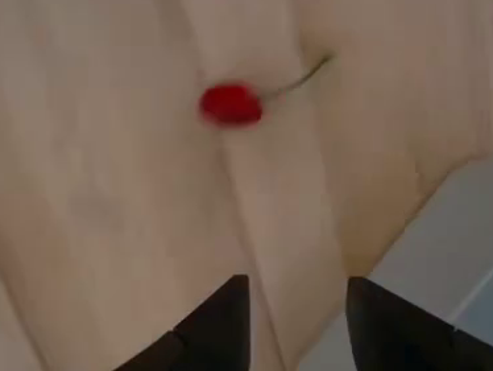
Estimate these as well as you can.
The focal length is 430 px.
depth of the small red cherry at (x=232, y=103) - 20.2 centimetres
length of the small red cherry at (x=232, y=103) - 3.0 centimetres
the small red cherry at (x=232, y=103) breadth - 2.0 centimetres
